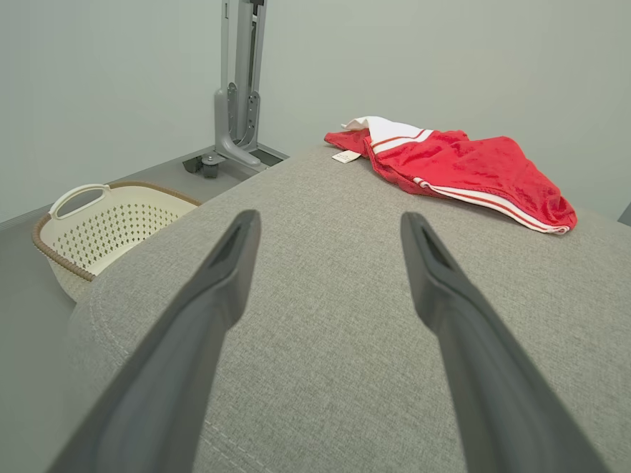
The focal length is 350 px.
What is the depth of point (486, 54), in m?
0.723
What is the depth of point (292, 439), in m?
0.196
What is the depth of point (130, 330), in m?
0.244
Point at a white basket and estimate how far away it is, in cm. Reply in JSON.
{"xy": [85, 237], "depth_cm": 66.3}
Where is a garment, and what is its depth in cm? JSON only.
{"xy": [438, 164], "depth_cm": 44.3}
